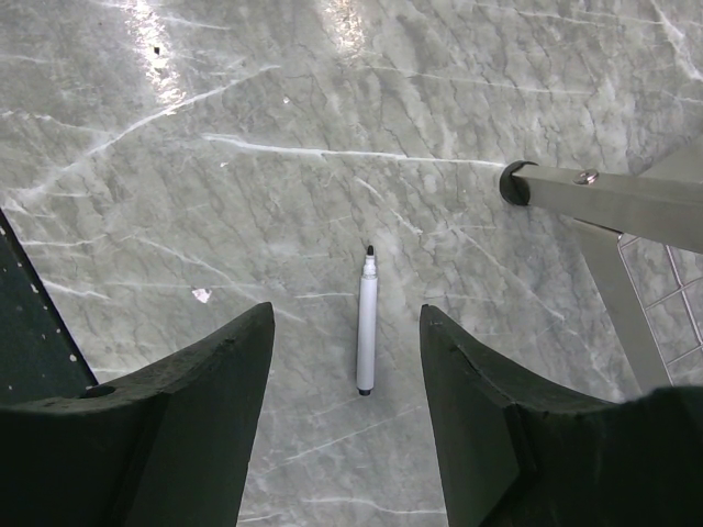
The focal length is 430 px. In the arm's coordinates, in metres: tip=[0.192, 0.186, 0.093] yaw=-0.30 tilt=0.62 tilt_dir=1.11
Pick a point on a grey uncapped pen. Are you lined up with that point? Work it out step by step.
Grey uncapped pen: pixel (366, 329)
Where the gripper would land if lowered straight down: (333, 254)
Gap right in the picture ≈ 0.018 m
Gap up in the picture ≈ -0.042 m
Picture right, in the arm's axes = (cos(yaw), sin(yaw)) = (cos(-0.30), sin(-0.30)) = (0.955, -0.296)
Picture up, in the arm's axes = (-sin(yaw), cos(yaw)) = (0.296, 0.955)
Move = gap right × picture right + gap up × picture up = 0.018 × (0.955, -0.296) + (-0.042) × (0.296, 0.955) = (0.005, -0.045) m
Goal = tip + move = (0.192, 0.186) + (0.005, -0.045) = (0.197, 0.141) m
Distance to move = √(0.005² + (-0.045)²) = 0.045 m
Lined up (within 0.02 m)? 0.045 ≥ 0.02, so no
